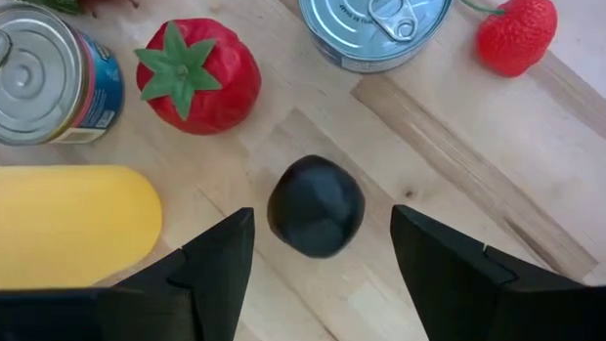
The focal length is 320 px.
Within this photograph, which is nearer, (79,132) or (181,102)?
(181,102)

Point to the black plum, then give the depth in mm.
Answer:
[316,205], 161 mm

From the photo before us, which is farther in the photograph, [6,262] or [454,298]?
[6,262]

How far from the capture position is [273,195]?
17.2 cm

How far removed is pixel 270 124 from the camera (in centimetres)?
21.5

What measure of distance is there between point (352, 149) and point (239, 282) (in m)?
0.14

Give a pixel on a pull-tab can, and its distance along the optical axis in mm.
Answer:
(376, 24), 174 mm

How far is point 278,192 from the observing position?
6.68 inches

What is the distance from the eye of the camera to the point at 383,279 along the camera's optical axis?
20.9 cm

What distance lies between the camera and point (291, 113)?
0.21 meters

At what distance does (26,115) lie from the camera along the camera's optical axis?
0.19 meters

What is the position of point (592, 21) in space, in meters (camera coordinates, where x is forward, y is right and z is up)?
(0.190, 0.172, 0.088)

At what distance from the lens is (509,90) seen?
196mm

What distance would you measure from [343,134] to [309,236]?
0.255ft

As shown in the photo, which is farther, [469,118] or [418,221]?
[469,118]

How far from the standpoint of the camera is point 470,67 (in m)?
0.20

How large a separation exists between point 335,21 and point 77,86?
15.6 cm

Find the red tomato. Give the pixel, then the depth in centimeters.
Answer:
[197, 75], 15.8 centimeters

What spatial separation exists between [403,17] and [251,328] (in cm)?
21.9

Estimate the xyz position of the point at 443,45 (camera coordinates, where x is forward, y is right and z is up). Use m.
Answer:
(0.200, 0.088, 0.079)
